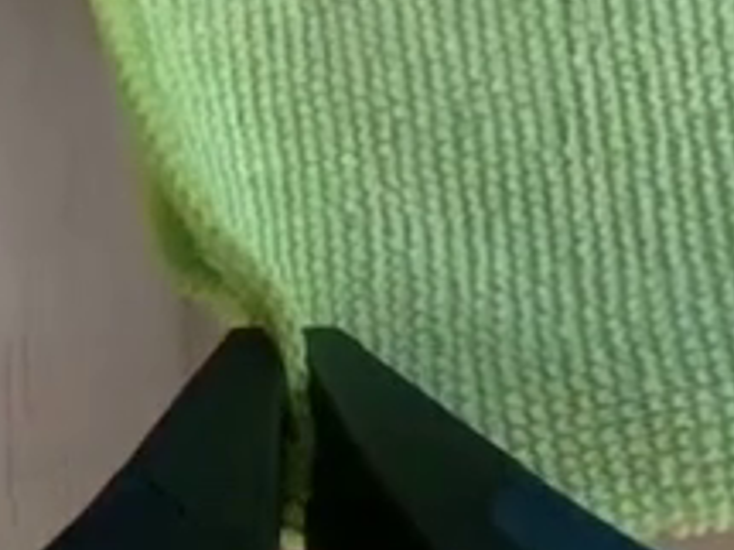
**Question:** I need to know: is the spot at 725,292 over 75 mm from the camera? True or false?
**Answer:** true

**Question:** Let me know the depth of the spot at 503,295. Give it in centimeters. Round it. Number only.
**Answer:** 12

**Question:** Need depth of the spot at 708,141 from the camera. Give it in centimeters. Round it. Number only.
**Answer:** 12

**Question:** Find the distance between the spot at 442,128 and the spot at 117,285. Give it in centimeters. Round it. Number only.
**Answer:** 4

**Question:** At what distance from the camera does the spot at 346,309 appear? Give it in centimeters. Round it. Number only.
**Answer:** 12

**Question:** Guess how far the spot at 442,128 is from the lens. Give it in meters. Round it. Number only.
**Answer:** 0.12

